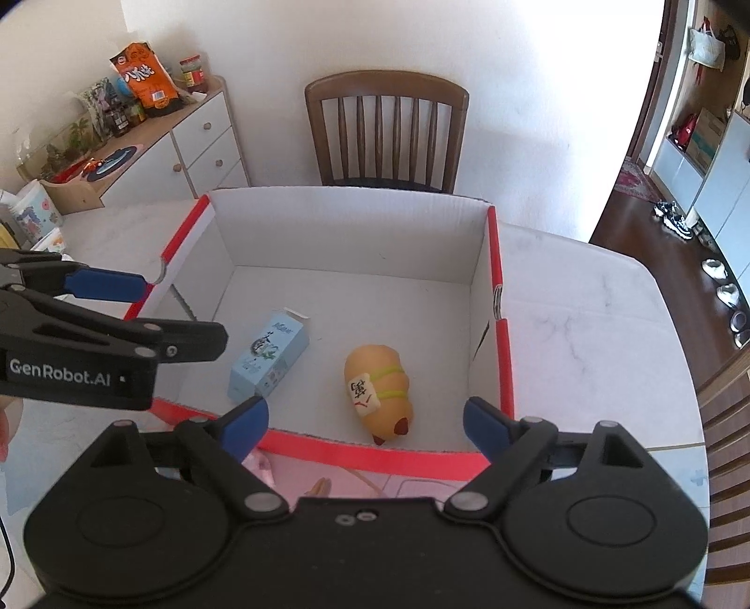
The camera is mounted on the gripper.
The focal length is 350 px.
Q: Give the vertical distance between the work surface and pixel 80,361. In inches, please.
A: 8.9 inches
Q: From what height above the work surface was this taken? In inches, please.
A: 11.3 inches
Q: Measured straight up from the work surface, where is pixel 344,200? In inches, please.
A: 3.9 inches
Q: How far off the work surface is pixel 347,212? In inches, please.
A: 3.4 inches
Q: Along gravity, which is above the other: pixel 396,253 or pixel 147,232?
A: Pixel 396,253
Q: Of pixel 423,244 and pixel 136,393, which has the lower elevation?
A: Pixel 423,244
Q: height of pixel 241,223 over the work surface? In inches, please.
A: 2.7 inches
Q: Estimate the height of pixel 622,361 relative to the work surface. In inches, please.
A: 0.0 inches
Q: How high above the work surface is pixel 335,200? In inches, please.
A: 3.9 inches
